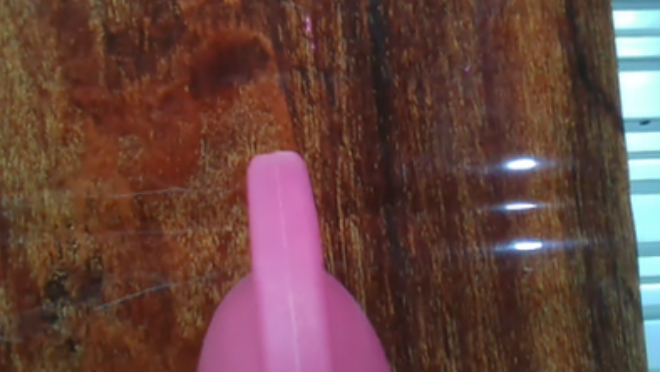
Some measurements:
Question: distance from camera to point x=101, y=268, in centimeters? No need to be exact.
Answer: 44 centimetres

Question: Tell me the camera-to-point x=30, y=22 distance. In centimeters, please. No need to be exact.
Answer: 45 centimetres

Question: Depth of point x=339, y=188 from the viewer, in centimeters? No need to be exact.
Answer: 46 centimetres

